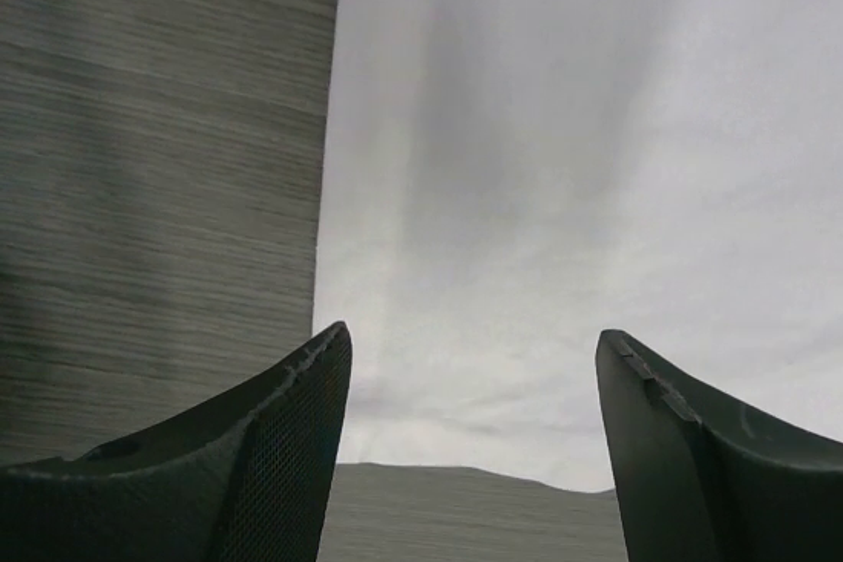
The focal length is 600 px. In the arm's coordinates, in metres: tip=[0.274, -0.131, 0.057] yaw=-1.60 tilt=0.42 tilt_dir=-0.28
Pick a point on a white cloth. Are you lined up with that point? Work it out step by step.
White cloth: pixel (672, 120)
Going straight down, the gripper lands at: (463, 259)
Offset right in the picture: about 0.061 m
Offset up in the picture: about 0.043 m
Picture right, in the arm's axes = (cos(yaw), sin(yaw)) = (cos(-1.60), sin(-1.60)) = (-0.029, -1.000)
Picture up, in the arm's axes = (-sin(yaw), cos(yaw)) = (1.000, -0.029)
Move = offset right * picture right + offset up * picture up = 0.061 * (-0.029, -1.000) + 0.043 * (1.000, -0.029) = (0.041, -0.062) m
Target = tip + move = (0.274, -0.131) + (0.041, -0.062) = (0.315, -0.193) m
Length of the move = sqrt(0.041^2 + (-0.062)^2) = 0.074 m
Lined up (within 0.02 m)? 0.074 >= 0.02, so no
